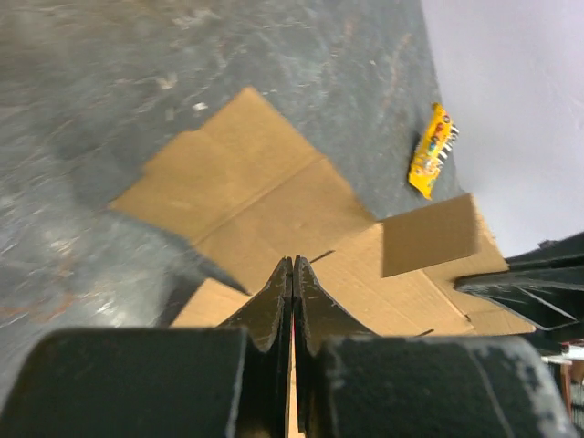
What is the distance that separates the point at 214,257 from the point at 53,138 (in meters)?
0.099

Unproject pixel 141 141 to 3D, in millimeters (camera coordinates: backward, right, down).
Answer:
(-195, -85, -43)

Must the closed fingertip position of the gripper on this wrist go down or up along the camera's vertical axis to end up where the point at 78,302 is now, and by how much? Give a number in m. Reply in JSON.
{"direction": "down", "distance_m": 0.020}

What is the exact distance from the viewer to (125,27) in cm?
19.0

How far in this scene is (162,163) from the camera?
0.147 metres

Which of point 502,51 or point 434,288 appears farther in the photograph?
point 502,51

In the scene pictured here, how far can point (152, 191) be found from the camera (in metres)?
0.159

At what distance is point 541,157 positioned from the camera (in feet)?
2.036

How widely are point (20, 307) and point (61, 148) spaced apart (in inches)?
2.85

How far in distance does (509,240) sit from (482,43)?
1.294 feet

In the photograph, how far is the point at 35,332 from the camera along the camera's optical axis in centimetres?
15.4

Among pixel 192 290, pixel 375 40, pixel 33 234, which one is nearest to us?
pixel 33 234

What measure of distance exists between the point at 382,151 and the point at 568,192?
1.433ft

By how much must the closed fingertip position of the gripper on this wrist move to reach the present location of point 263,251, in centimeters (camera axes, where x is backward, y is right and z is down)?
(-5.3, -1.7, -0.2)

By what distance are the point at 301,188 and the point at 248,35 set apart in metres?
0.154

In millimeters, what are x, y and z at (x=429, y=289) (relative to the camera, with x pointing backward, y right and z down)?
(-252, 93, 49)

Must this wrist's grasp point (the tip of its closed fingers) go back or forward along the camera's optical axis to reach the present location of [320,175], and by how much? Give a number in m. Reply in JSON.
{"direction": "forward", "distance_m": 0.019}

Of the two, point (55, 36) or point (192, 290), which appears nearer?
point (55, 36)

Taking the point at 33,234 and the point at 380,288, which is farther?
the point at 380,288

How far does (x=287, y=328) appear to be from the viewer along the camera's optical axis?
0.081 m

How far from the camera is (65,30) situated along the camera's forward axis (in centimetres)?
16.7

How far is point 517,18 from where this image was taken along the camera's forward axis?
1.747 ft

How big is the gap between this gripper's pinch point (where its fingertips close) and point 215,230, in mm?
61

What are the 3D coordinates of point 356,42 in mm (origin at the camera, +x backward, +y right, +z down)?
(-387, 64, -193)

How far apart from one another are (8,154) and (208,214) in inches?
3.40

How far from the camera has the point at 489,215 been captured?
0.728 metres

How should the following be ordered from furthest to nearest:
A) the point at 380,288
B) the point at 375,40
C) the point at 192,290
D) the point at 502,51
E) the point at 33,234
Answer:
the point at 502,51 → the point at 375,40 → the point at 380,288 → the point at 192,290 → the point at 33,234
